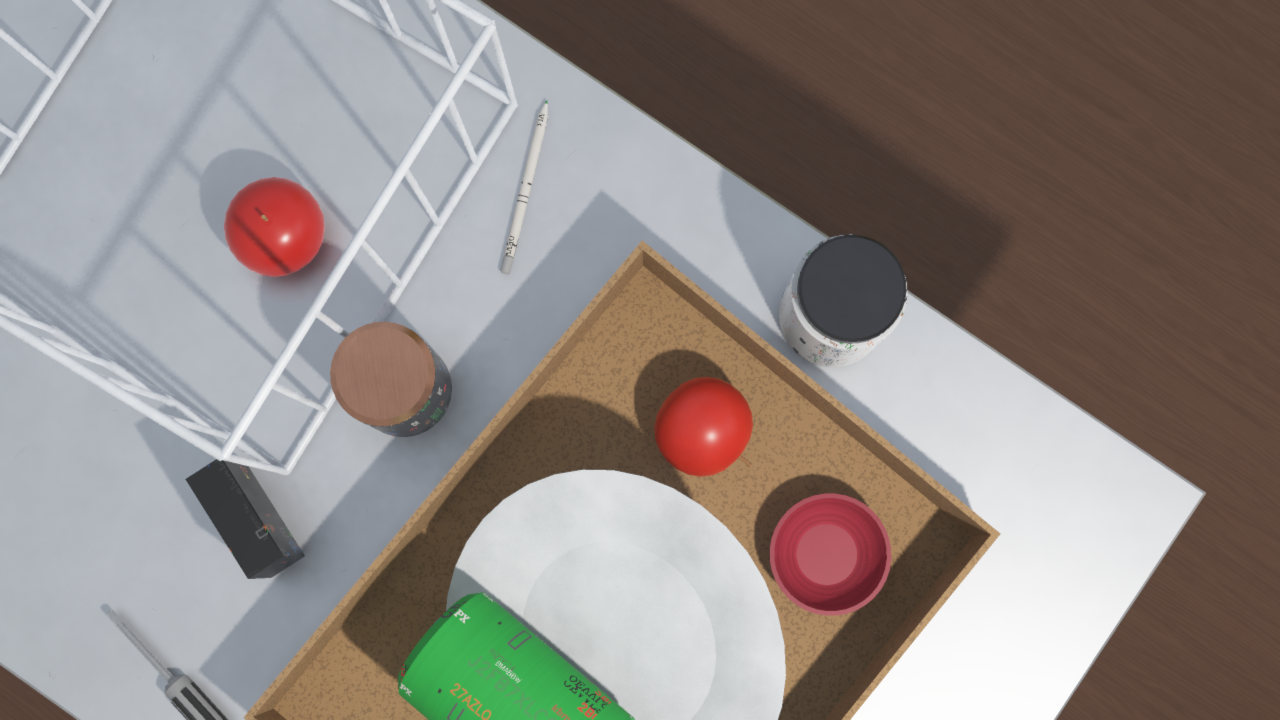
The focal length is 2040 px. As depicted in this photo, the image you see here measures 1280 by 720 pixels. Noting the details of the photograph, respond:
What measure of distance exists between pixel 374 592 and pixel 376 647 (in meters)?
0.037

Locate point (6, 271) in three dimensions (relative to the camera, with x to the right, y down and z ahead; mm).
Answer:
(-437, -61, 1408)

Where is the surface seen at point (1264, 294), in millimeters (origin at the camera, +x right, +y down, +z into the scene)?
(632, -66, 2066)

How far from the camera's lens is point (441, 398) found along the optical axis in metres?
1.341

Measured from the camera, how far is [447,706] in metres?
1.257

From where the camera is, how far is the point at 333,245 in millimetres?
1409

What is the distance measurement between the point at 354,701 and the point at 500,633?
6.40 inches

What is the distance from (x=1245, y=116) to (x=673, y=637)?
3.531 ft

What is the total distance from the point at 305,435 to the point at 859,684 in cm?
40.9

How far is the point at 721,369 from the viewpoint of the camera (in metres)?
1.397

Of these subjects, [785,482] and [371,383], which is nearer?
[371,383]

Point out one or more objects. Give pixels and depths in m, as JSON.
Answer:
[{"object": "bowl", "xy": [830, 554], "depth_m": 1.381}, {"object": "jar", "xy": [842, 300], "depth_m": 1.259}]

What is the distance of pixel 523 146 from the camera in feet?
4.644

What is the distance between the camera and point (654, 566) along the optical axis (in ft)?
4.242

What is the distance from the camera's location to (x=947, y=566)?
138.4 cm

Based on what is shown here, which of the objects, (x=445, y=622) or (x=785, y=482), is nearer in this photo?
(x=445, y=622)

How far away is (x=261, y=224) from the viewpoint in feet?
4.423

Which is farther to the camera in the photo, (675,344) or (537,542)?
(675,344)
